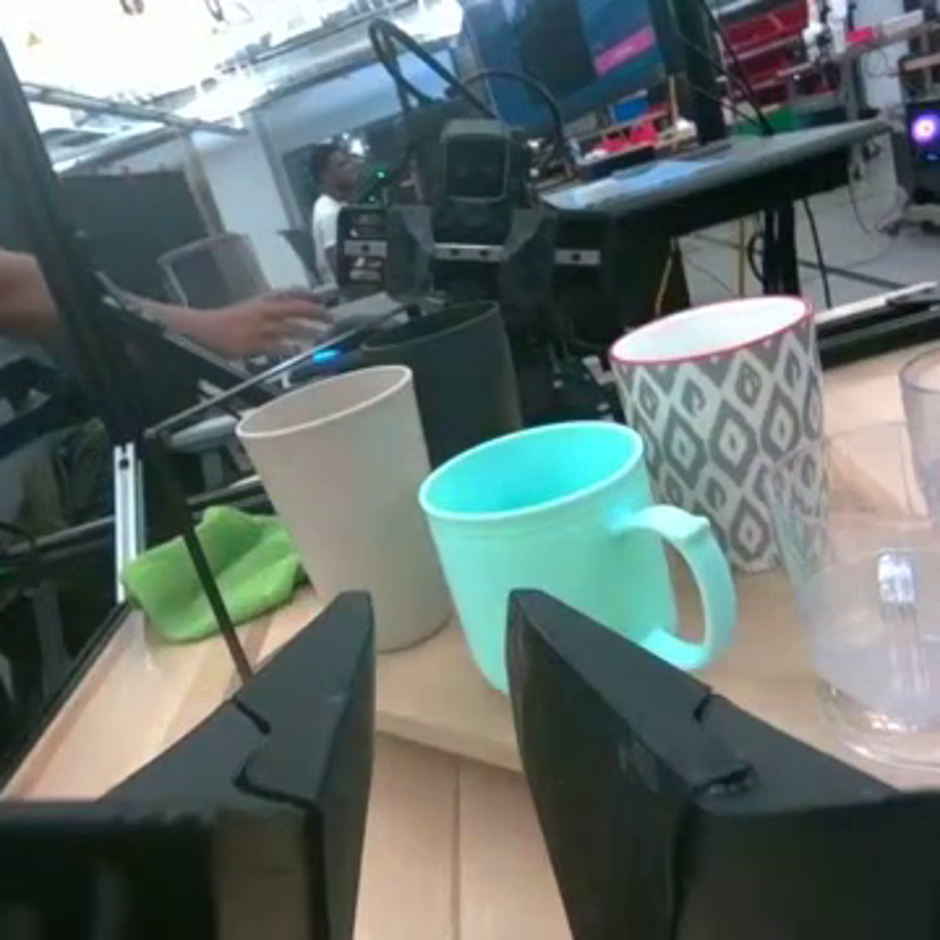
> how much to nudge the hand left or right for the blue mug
Right: 5.4 centimetres
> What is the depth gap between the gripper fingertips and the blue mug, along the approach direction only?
16.6 centimetres
